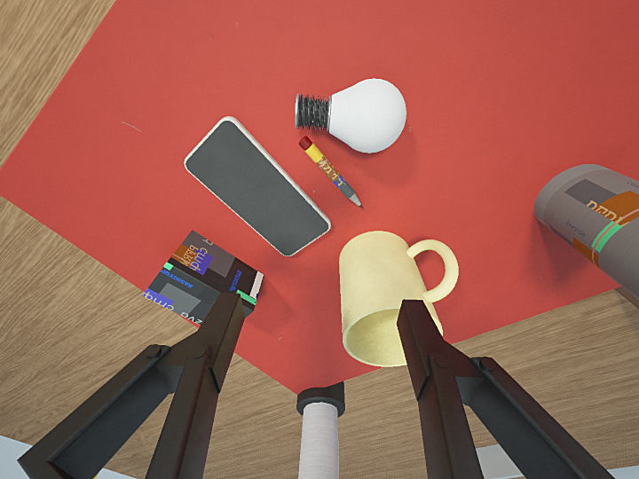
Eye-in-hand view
In this image, the pen near (328, 169) is behind the bulb near (357, 114) by roughly six centimetres.
The mug near (382, 286) lies at roughly twenty-three centimetres from the camera.
The phone near (256, 187) sits twenty-six centimetres from the camera.
The estimated depth of the spot at pixel (145, 91) from the camera is twenty-two centimetres.
